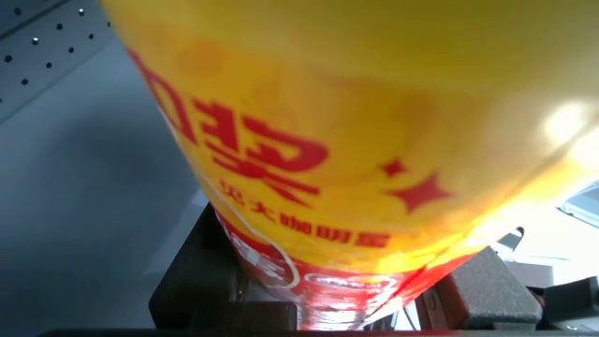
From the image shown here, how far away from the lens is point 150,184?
0.814 feet

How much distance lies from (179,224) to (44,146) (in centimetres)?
11.7

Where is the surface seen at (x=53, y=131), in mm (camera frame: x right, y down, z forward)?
(-194, -33, 239)

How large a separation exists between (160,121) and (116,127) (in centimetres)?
3.6

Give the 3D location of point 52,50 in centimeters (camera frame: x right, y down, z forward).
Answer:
(-20.3, -10.1, 24.9)

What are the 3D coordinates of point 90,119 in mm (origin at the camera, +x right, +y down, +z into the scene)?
(-175, -45, 254)

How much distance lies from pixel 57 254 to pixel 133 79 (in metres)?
0.164

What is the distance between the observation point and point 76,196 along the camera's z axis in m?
0.224

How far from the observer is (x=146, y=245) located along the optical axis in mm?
228

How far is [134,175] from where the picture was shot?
246 mm

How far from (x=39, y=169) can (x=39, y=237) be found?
0.166 ft

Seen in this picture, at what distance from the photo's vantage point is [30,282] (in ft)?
0.645

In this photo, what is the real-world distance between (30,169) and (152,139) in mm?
86

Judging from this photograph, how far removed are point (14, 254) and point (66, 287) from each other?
0.040m

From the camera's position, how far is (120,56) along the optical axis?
289 millimetres

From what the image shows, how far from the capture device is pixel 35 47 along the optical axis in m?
0.237

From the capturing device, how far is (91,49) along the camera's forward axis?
278 millimetres

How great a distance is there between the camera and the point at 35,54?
0.784 ft
